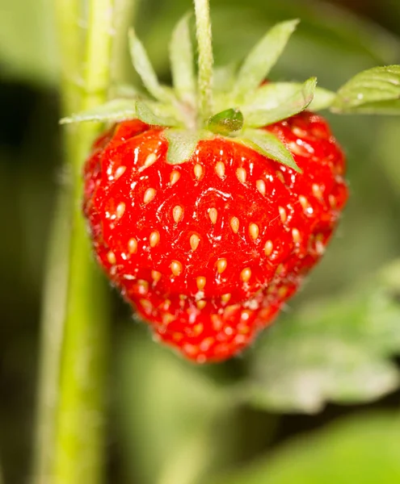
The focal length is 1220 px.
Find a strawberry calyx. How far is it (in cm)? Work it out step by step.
Location: (209, 97)
Opposite edges: (61, 121), (333, 94)
Size in the image = sqrt((333 - 61)^2 + (121 - 94)^2) = 273 px
Physical size ≈ 2.5 cm
Depth = focal length * physical size / size in the image = 1220 * 2.5 / 273 = 11.2 cm
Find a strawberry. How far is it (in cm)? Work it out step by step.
Location: (212, 194)
Opposite edges: (190, 358), (195, 2)
Size in the image = sqrt((195 - 190)^2 + (358 - 2)^2) = 356 px
Physical size ≈ 3.2 cm
Depth = focal length * physical size / size in the image = 1220 * 3.2 / 356 = 11.0 cm
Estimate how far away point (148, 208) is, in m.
0.108
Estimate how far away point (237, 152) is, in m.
0.108
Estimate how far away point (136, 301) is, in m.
0.116
